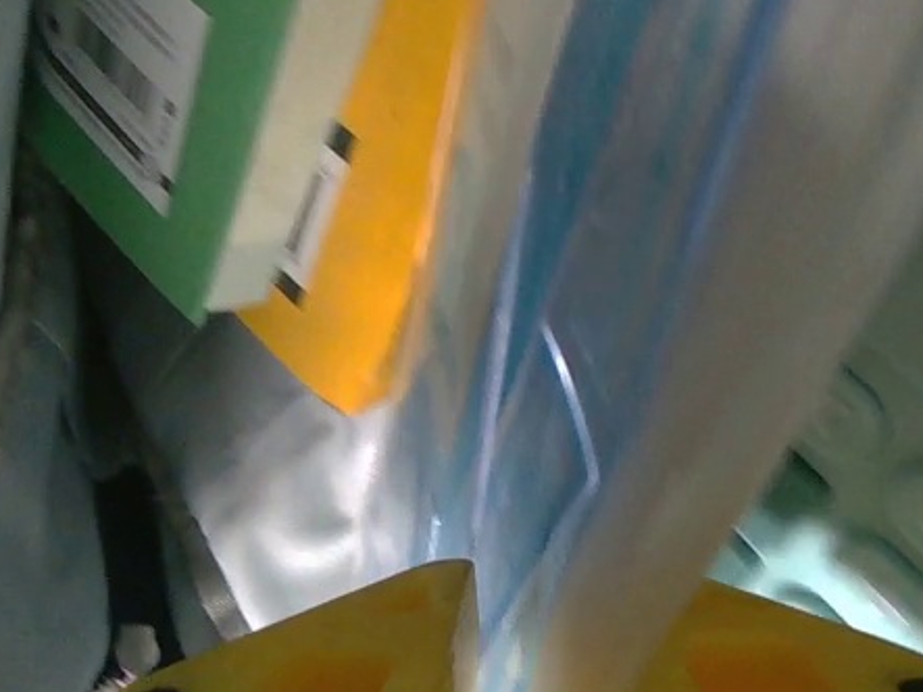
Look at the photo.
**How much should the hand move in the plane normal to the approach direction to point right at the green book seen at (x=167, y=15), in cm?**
left by 5.8, up by 5.6

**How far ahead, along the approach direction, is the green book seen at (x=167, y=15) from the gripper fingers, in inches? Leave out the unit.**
2.6

